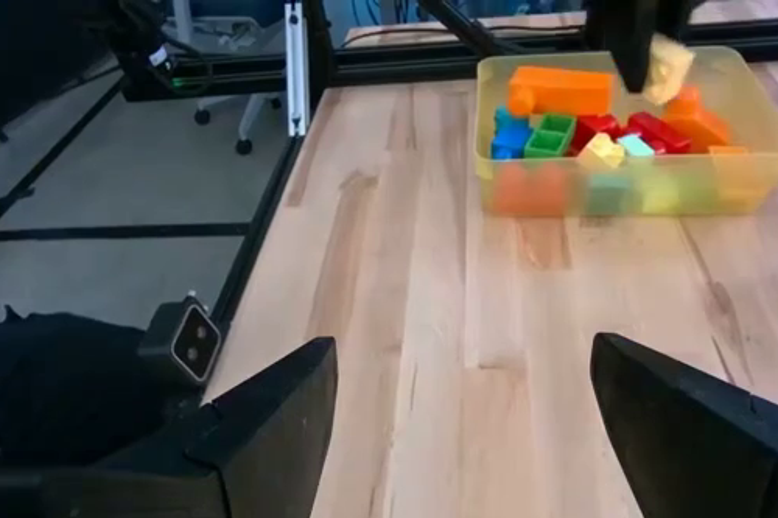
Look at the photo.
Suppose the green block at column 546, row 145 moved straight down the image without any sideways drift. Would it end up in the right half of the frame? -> Yes.
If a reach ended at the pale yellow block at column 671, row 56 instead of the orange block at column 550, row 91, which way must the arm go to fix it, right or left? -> Left.
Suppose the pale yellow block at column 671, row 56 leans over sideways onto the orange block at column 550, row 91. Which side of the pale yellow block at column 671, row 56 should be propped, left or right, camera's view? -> Left.
